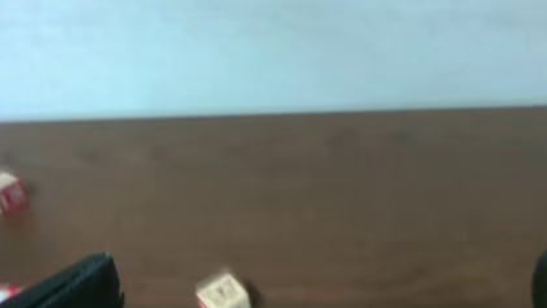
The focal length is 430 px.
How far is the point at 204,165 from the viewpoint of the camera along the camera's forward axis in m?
0.551

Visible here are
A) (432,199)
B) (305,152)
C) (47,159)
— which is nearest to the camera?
(432,199)

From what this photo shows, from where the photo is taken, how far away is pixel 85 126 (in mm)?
665

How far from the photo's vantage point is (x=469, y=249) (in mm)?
390

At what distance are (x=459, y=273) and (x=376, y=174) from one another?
163 millimetres

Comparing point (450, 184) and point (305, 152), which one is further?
point (305, 152)

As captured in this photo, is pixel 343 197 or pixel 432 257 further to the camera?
pixel 343 197

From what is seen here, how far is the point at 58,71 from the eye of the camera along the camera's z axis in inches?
26.99

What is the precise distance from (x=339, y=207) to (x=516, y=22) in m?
0.396

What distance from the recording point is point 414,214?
1.441ft

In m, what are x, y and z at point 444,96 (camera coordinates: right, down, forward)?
(0.271, -0.091, 0.646)

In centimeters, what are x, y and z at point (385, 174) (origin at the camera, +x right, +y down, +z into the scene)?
(13.5, 2.5, 50.2)

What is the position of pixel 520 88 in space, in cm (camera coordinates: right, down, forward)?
(39.0, -10.3, 62.7)

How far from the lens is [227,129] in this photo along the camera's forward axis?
62.7cm

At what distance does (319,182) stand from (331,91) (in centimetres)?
21.1

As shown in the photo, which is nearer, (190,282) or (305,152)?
(190,282)

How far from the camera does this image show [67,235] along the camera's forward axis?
18.14 inches

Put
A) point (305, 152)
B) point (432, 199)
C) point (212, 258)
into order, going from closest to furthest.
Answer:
point (212, 258) → point (432, 199) → point (305, 152)

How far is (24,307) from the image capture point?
75 mm

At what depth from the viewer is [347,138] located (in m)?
0.580

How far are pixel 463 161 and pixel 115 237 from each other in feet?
1.330

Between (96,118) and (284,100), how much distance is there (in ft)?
1.015

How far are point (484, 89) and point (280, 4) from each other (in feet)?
1.126
